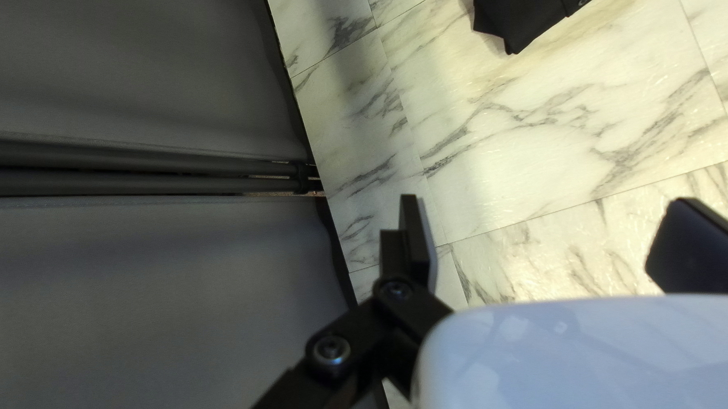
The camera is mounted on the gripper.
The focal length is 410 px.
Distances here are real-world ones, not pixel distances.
The distance separating point (309, 256) and point (93, 30) is roughly 351 mm.
The distance separating point (196, 267) and point (177, 172) is roughly 103 mm.
The distance separating point (390, 331) and point (50, 373) is roughly 305 mm.
The camera sees point (50, 373) at a depth of 285 mm.
From the camera's viewpoint, the closer of point (390, 331) and point (196, 267) is point (390, 331).
